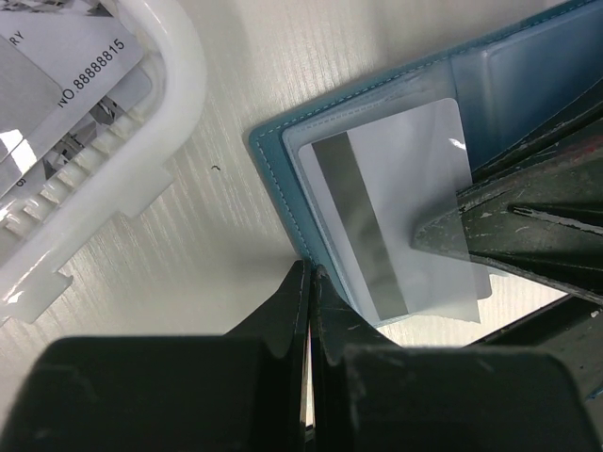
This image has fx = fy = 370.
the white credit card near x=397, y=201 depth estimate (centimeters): 14.4
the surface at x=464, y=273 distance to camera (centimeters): 15.7
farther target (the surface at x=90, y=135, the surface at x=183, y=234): surface at x=183, y=234
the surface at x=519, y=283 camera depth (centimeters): 19.8
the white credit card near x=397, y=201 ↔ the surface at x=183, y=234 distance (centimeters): 8.2
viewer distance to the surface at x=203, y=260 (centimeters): 13.7
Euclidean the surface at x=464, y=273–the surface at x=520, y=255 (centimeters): 3.3
